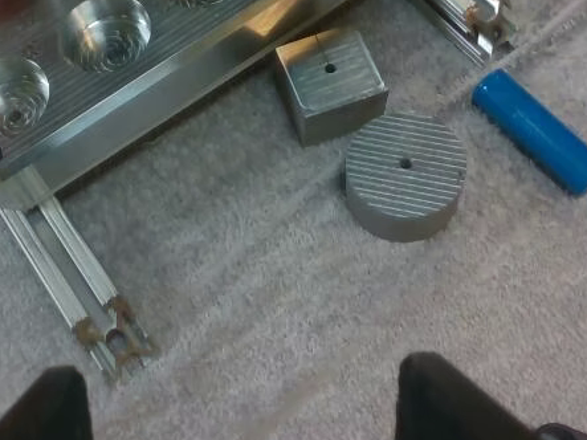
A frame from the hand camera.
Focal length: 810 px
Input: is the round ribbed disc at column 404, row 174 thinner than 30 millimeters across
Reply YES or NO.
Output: NO
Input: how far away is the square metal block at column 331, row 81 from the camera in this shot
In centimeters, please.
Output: 35.7
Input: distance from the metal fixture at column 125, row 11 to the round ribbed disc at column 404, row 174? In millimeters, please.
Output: 140
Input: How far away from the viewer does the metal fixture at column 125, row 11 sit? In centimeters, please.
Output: 35.6
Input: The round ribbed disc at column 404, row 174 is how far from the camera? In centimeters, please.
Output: 33.4
